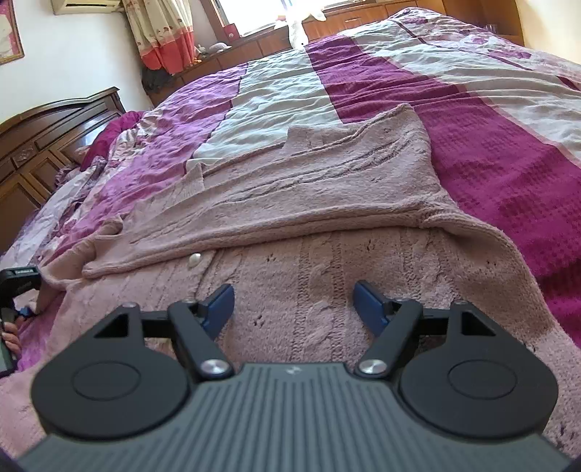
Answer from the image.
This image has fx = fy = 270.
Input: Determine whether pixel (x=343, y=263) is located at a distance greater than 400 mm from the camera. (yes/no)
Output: no
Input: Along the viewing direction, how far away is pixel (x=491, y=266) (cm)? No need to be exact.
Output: 10 cm
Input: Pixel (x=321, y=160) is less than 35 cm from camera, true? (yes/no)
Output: yes
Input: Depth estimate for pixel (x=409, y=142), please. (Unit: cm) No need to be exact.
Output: 22 cm
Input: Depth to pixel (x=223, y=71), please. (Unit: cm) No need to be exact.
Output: 117 cm
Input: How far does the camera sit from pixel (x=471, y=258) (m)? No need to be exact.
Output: 0.12 m
